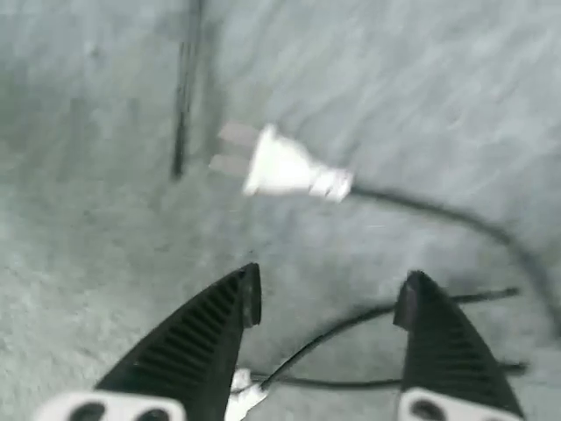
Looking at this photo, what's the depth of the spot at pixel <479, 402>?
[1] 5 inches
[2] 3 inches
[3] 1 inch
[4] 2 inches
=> [2]
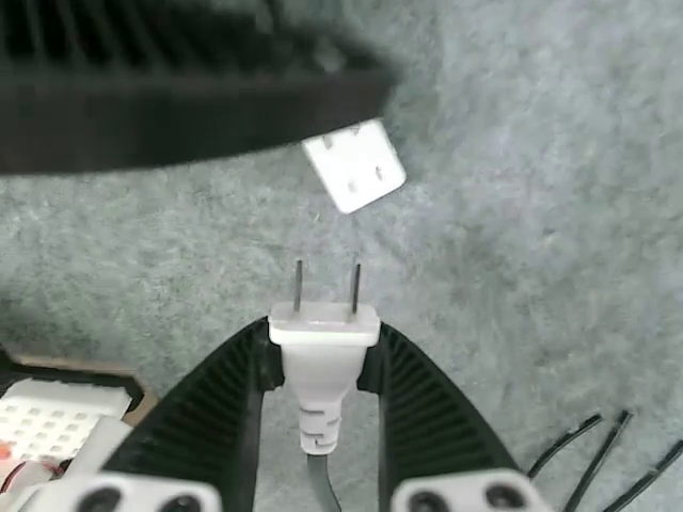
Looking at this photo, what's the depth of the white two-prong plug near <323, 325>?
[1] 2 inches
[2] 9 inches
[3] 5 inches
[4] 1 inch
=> [3]
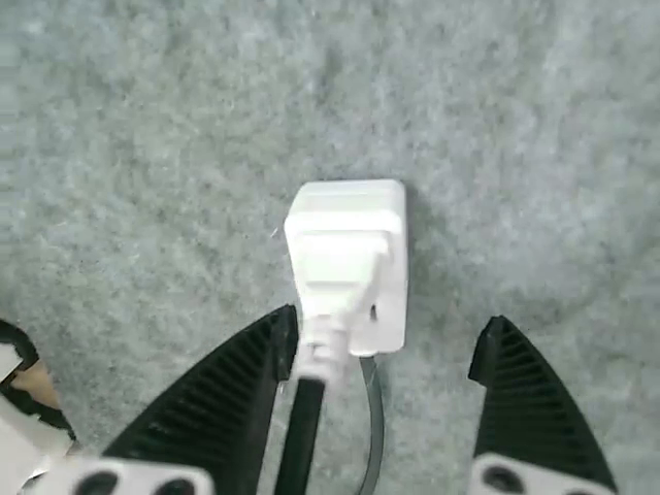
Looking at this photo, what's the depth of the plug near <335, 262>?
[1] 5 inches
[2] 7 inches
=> [1]
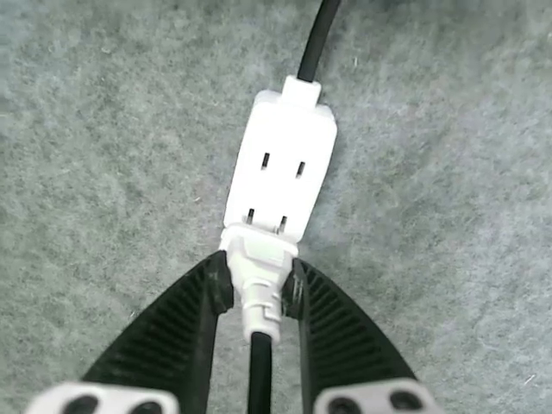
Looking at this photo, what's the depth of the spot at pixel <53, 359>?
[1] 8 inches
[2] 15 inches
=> [1]
